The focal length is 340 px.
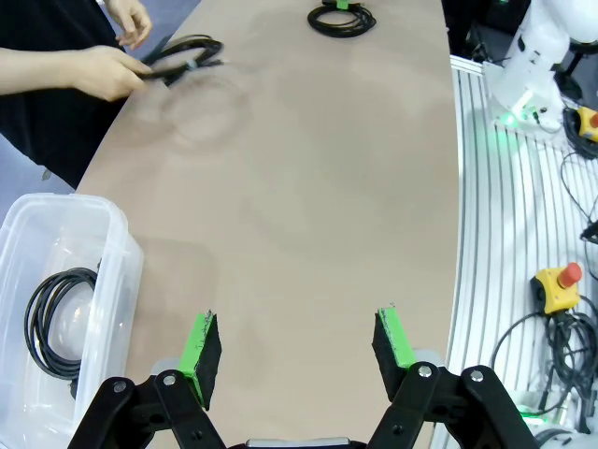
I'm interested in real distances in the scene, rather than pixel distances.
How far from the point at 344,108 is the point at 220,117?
20.1 cm

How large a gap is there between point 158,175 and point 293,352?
1.067ft

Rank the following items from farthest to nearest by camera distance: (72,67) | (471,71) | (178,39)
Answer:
(471,71)
(178,39)
(72,67)

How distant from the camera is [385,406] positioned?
1.148 feet

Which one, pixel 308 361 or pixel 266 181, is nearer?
pixel 308 361

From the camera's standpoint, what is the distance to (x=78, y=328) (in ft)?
1.262

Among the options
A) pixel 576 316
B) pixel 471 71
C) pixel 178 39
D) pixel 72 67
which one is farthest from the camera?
pixel 471 71

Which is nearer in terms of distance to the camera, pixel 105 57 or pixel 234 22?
pixel 105 57

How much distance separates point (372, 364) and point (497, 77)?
77.6 cm

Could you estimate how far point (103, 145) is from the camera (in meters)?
0.517

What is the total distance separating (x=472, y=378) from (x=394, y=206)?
0.377 metres

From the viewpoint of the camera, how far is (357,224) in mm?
442

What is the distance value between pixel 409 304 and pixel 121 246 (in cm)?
34.3

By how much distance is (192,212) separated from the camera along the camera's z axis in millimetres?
456

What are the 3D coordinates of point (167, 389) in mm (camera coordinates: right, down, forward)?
(-40, 49, 90)

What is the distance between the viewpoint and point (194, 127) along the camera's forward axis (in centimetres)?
51.8

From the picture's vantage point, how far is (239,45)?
1.978 feet

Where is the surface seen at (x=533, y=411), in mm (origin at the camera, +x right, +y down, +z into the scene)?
(408, 315, 425)

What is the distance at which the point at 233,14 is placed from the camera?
0.656 meters

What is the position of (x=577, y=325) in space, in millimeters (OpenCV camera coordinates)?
(554, 188, 485)

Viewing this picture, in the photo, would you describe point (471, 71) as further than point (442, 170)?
Yes

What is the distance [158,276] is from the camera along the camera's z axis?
421 mm

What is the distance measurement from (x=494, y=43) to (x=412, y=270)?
2430 millimetres
